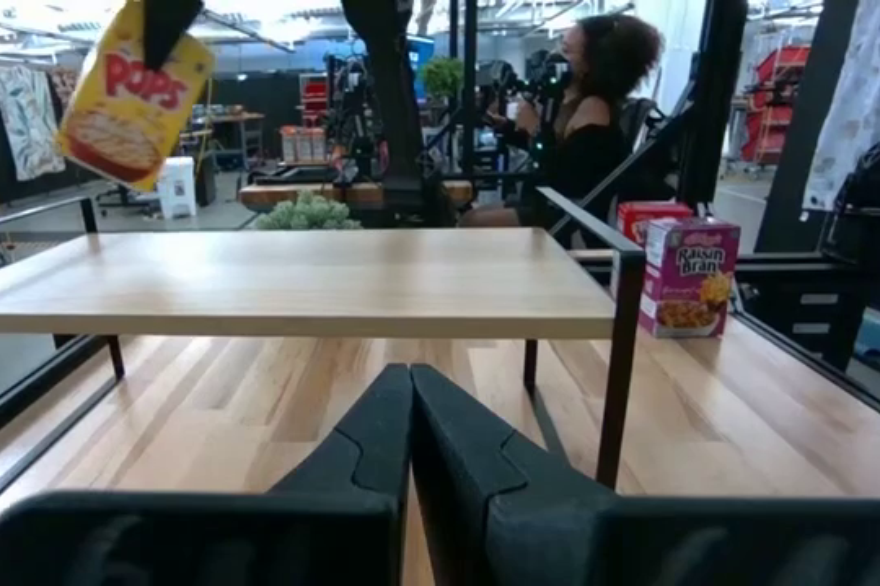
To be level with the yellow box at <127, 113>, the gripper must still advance 31.6 centimeters.
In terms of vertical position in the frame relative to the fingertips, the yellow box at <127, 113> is further up.
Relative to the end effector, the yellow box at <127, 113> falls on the left.
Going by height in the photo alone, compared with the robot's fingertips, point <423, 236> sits higher.
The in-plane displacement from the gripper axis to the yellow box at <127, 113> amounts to 18.8 centimeters left and 5.1 centimeters up.
